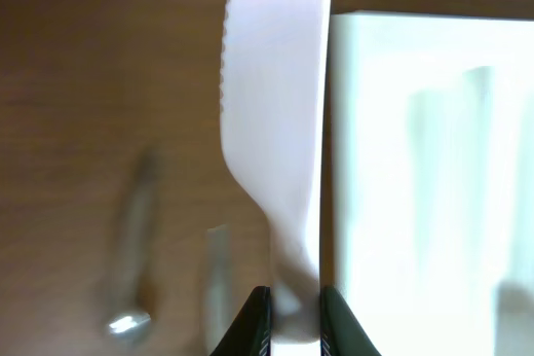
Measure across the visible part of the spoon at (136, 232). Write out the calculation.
Physical size ≈ 13.0 cm
Endpoints: (126, 344), (144, 152)
Apparent size = √((144 − 126)² + (344 − 152)²) = 193 px
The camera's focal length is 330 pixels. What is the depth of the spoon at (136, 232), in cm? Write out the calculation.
Distance = focal length × physical size ÷ apparent size = 330 × 13.0 ÷ 193 = 22.2 cm
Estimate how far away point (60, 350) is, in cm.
21.7
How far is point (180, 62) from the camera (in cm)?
20.8
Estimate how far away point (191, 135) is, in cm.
21.4
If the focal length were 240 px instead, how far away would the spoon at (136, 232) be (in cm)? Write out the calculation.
Distance = focal length × physical size ÷ apparent size = 240 × 13.0 ÷ 193 = 16.2 cm
